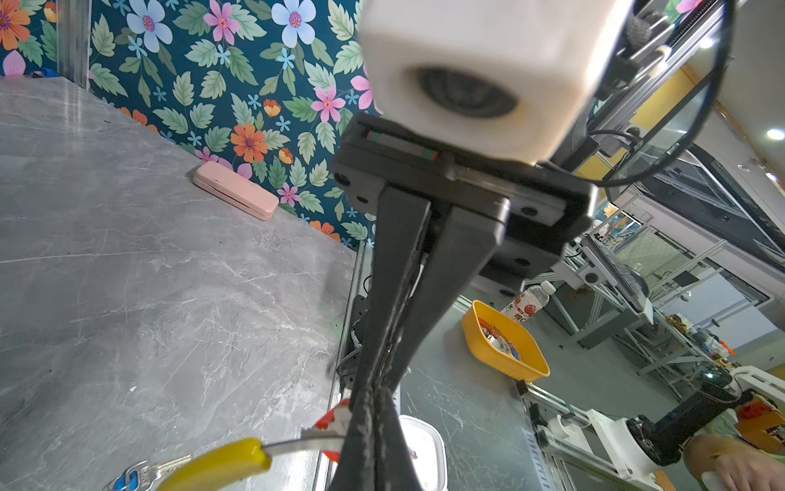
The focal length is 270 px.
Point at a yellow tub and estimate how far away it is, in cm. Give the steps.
Location: (530, 369)
Endpoints: (462, 319), (549, 372)
Size in the image = sqrt((549 - 462)**2 + (372 - 319)**2) = 102 px
True size ~ 26.2 cm
Depth = focal length * true size / size in the image = 270 * 26.2 / 102 = 69.4 cm
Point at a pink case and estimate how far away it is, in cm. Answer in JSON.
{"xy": [216, 179], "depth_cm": 57.1}
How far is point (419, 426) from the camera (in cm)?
7.4
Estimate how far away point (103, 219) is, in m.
0.411
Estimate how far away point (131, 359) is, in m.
0.320
